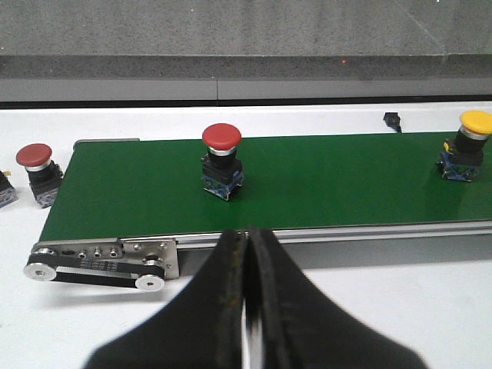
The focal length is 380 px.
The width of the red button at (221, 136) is 3.7 cm.
